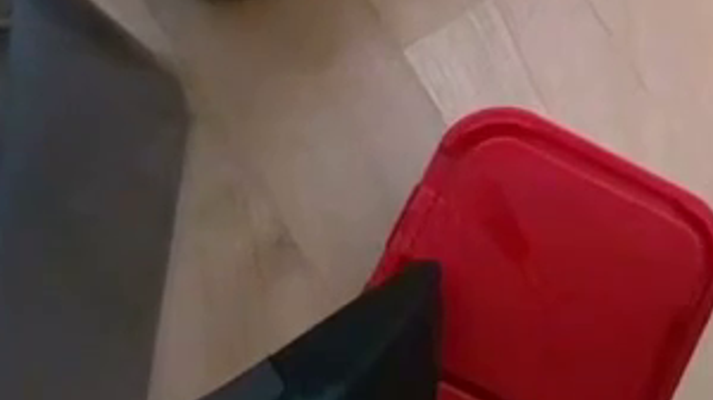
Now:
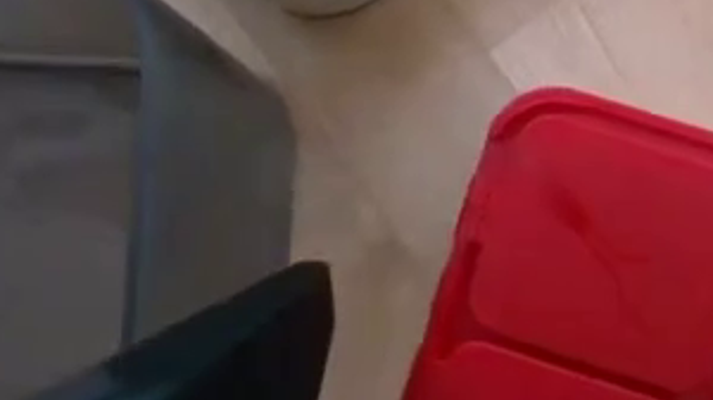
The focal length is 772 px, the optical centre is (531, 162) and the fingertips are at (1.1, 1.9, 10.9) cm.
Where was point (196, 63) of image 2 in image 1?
[76, 32]
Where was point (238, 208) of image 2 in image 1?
[114, 192]
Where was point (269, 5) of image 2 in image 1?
out of view
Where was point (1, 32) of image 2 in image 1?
out of view
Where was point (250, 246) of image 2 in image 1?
[129, 234]
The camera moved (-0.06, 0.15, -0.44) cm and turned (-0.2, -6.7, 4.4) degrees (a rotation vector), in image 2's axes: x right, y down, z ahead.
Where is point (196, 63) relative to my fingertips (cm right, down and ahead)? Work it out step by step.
Same point in image 1: (76, 32)
Lens distortion: small, but the parallax is too slight for a reliable depth
Depth by eye ≈ 13.6 cm
Right of the camera = (x - centre x) · depth / focal length = (196 - 531) · 13.6 / 772 = -5.9 cm
Down from the camera = (y - centre y) · depth / focal length = (63 - 162) · 13.6 / 772 = -1.7 cm
From the fingertips = (right, down, depth) - fingertips = (-5.9, -1.7, 13.6) - (1.1, 1.9, 10.9) = (-7.0, -3.6, 2.7) cm
Would the fingertips close on that exact spot? no
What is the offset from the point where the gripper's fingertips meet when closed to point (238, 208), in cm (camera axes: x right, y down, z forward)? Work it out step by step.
Same point in image 1: (114, 192)
Lens distortion: small
Corrected for the turn = (114, 192) rotated by (0.2, 6.7, -4.4) degrees = (227, 215)
Shift in x = 227 - 238 = -11 px
Pixels from centre = 227 - 531 = -304 px
Depth = (focal length · move right - pixels from centre · move ahead) / shift = (772 · (-0.06) - (-304) · (-0.44)) / (-11) = (-46.32 - 133.76) / (-11) = -180.08 / (-11) = 16.4 cm
Right of the camera = (x - centre x) · depth / focal length = (238 - 531) · 16.4 / 772 = -6.2 cm
Down from the camera = (y - centre y) · depth / focal length = (208 - 162) · 16.4 / 772 = 1.0 cm
From the fingertips = (right, down, depth) - fingertips = (-6.2, 1.0, 16.4) - (1.1, 1.9, 10.9) = (-7.3, -0.9, 5.5) cm
Would the fingertips close on that exact spot? no
